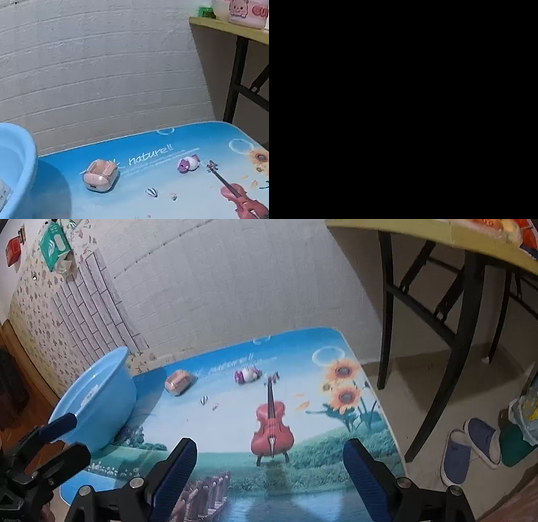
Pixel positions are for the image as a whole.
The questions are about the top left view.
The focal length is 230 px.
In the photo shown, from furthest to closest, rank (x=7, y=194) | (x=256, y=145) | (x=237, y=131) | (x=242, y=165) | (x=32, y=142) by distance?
1. (x=237, y=131)
2. (x=256, y=145)
3. (x=242, y=165)
4. (x=32, y=142)
5. (x=7, y=194)

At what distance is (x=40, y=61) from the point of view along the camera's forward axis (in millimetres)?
694

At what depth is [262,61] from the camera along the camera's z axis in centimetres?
88.5

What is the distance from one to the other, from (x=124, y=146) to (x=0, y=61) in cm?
56.1

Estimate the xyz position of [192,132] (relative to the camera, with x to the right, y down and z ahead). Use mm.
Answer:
(109, 43, 415)

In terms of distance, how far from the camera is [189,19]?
2.499 feet

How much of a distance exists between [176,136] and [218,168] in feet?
0.360

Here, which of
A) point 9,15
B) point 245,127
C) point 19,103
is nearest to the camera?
point 9,15

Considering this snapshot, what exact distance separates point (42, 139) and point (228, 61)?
2.621ft

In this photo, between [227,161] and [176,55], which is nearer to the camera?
[227,161]

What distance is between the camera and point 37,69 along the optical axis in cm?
70.1

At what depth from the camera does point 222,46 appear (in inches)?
33.13

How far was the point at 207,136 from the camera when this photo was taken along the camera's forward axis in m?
0.401

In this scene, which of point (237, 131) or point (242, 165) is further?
point (237, 131)

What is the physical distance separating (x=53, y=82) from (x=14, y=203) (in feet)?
2.104

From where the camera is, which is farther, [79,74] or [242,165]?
[79,74]

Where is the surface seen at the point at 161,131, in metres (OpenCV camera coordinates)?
(0.050, 0.042, 0.421)

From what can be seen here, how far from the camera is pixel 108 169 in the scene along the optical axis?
28.7cm

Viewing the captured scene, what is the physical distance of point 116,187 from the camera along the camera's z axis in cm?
29.0

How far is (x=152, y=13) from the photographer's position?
2.383 ft

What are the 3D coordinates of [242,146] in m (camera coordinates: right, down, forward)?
(0.192, 0.061, 0.367)

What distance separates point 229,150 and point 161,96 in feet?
1.751

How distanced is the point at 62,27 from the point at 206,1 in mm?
507
